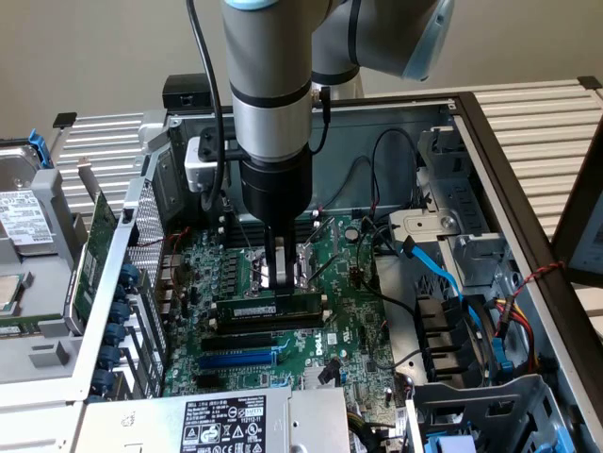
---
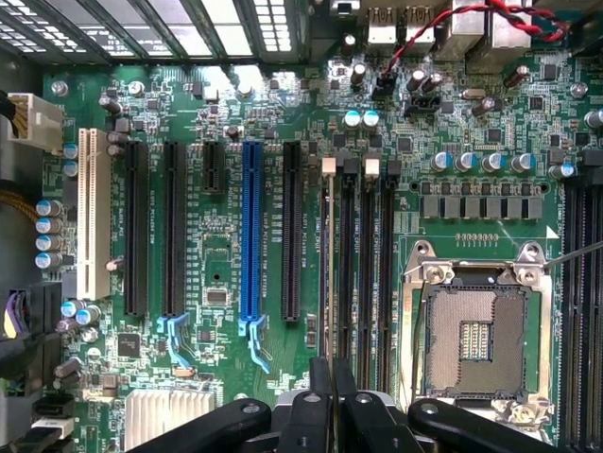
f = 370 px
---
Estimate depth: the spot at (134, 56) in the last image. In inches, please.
7.6 inches

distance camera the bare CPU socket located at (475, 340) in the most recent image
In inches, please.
7.5 inches

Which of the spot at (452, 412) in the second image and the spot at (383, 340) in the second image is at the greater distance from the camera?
the spot at (383, 340) in the second image

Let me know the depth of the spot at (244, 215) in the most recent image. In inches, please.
7.4 inches

